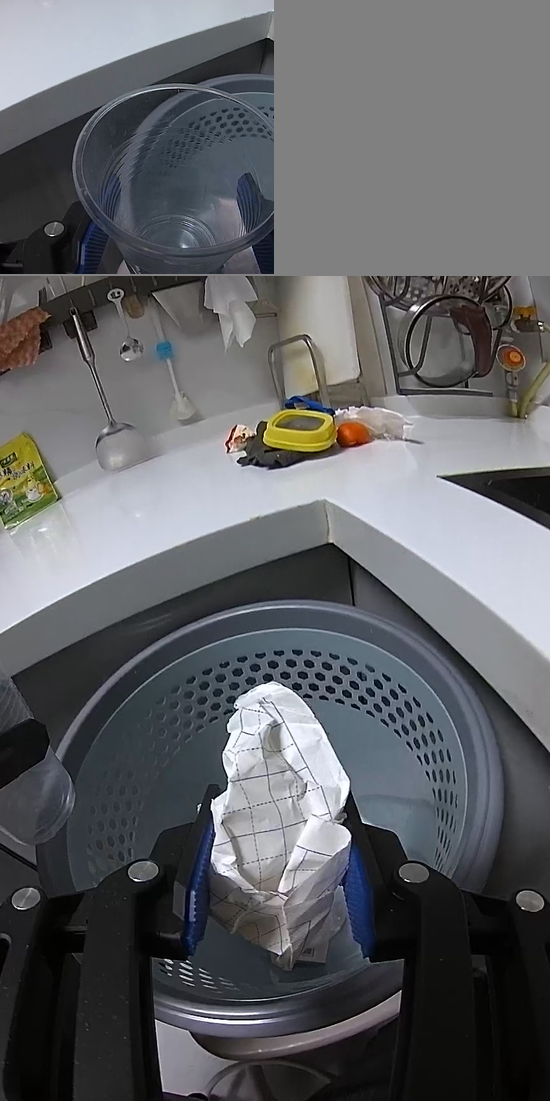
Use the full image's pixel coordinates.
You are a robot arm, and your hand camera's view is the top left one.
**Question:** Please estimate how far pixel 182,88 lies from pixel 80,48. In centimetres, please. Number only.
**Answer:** 14.1

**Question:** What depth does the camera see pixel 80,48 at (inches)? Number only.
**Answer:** 8.4

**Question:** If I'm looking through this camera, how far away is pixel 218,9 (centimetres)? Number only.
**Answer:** 24.7

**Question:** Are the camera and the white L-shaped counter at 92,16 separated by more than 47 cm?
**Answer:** Nope

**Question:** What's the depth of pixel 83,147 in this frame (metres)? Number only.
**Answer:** 0.088

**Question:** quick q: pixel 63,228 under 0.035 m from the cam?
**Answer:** Nope

